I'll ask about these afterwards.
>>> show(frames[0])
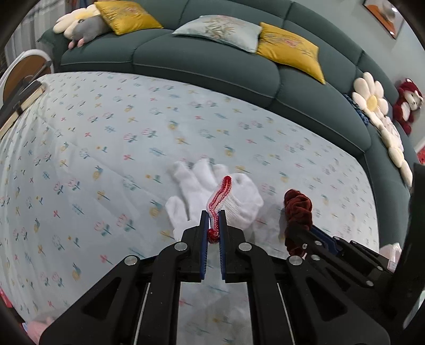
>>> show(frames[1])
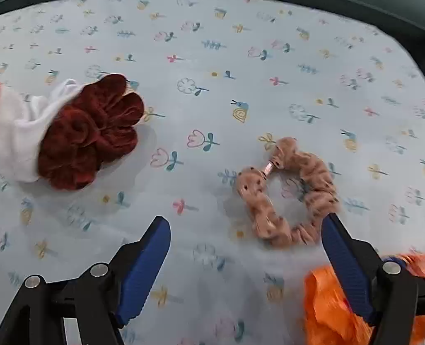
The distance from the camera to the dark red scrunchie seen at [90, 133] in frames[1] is 5.8 in.
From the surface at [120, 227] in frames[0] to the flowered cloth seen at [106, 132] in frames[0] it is 5.9 in.
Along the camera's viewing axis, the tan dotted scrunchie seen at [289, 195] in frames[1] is 6.9 in out.
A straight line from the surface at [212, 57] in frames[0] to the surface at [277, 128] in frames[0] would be 19.6 in long.
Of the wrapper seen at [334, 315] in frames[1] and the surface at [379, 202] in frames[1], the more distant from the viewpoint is the surface at [379, 202] in frames[1].
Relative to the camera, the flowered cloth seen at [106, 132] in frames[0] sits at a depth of 8.4 in.
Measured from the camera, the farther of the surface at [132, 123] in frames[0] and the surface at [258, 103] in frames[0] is the surface at [258, 103] in frames[0].
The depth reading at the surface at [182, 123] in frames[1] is 7.7 in.
